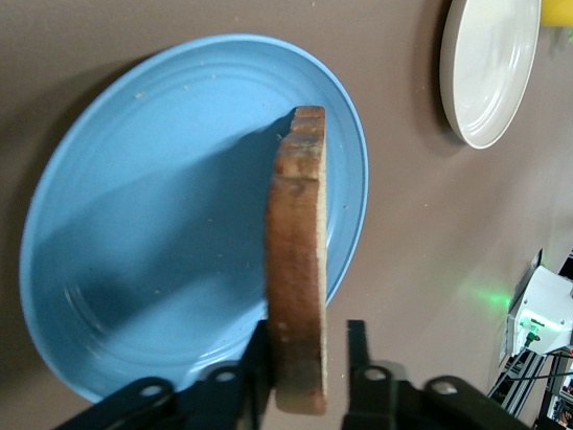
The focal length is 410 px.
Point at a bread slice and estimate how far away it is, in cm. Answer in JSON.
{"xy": [299, 269], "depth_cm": 13.0}
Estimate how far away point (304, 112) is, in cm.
20.6
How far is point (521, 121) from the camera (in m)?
0.590
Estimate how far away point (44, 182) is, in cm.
14.8
